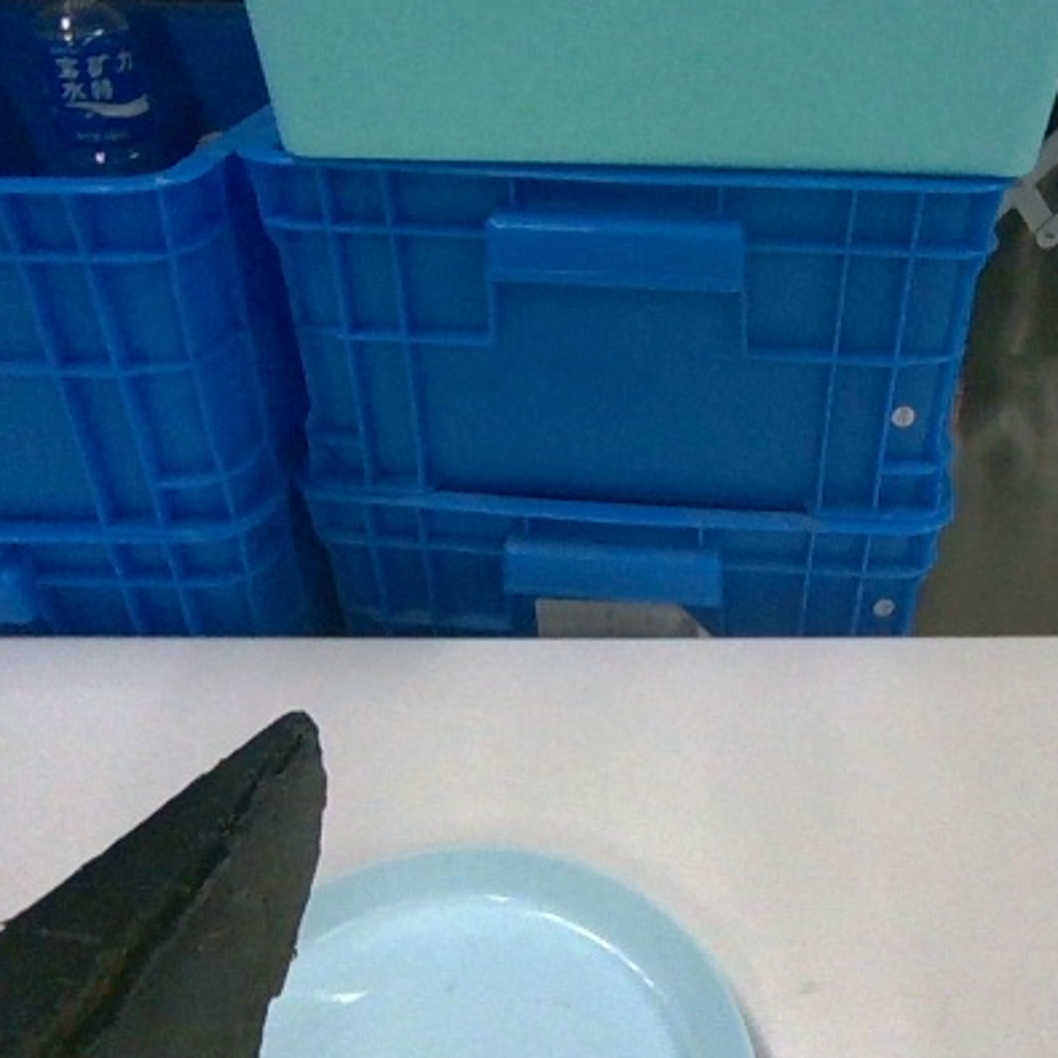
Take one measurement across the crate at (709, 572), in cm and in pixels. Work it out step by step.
True size: about 29.2 cm
Opposite edges: (330, 556), (919, 581)
Apparent size = sqrt((919 - 330)^2 + (581 - 556)^2) = 590 px
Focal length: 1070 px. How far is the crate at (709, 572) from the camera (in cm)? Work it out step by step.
Depth = focal length * true size / apparent size = 1070 * 29.2 / 590 = 53.0 cm
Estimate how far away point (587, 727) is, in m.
0.454
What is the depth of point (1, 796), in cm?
41.5
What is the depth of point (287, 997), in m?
0.337
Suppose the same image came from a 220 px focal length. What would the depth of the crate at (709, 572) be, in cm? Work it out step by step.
Depth = focal length * true size / apparent size = 220 * 29.2 / 590 = 10.9 cm
